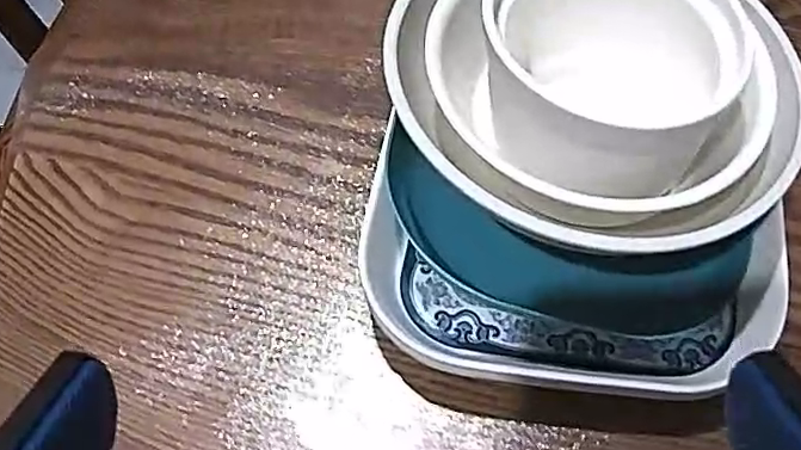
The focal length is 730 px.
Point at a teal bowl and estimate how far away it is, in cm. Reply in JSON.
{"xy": [635, 294], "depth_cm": 20.1}
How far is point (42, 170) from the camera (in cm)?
28.0
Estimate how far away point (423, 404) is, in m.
0.23
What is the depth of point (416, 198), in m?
0.22
